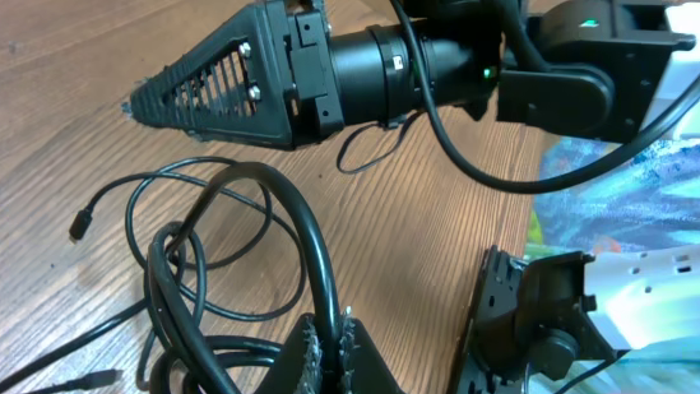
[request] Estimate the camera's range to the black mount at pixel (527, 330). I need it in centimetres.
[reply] I'd say 35.8 centimeters.
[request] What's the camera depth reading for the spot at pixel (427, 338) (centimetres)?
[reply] About 46.0 centimeters from the camera.
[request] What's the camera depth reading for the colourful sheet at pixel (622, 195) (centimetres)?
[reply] It's about 88.5 centimeters away.
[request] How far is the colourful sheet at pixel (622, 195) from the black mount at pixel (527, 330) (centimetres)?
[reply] About 68.5 centimeters.
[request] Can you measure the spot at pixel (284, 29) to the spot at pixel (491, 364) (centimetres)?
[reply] I get 37.2 centimeters.
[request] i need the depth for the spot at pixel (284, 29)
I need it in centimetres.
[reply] 19.3 centimeters, roughly.
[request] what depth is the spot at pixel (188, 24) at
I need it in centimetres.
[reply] Looks like 58.5 centimeters.
